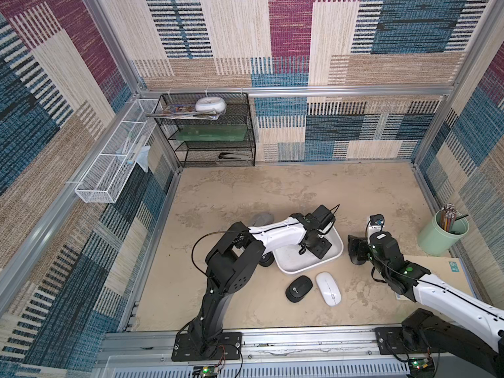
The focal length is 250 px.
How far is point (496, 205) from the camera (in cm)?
79.9
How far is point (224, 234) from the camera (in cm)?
55.3
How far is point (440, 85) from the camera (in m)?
0.964
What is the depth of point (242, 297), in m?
0.845
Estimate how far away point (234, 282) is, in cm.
51.1
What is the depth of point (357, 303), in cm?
82.9
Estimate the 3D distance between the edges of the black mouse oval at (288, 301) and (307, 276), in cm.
10.2
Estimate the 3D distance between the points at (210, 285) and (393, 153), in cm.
104.6
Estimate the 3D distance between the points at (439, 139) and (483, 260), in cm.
51.6
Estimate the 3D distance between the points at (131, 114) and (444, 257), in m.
1.231
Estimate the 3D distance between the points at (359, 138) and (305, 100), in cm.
33.0
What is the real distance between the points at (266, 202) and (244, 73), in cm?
51.4
